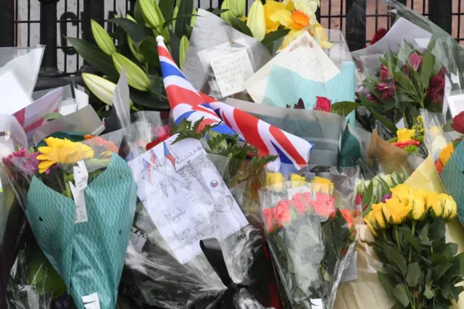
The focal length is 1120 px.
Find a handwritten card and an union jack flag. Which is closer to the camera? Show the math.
Handwritten card: pixel (185, 196), depth ≈ 235.5 cm
Union jack flag: pixel (229, 118), depth ≈ 265.7 cm
Comparison: 235.5 < 265.7
Answer: handwritten card
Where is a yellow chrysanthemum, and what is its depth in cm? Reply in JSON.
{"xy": [61, 153], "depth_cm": 223.6}
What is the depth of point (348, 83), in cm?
289.9
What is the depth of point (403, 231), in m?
2.25
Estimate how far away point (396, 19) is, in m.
3.15
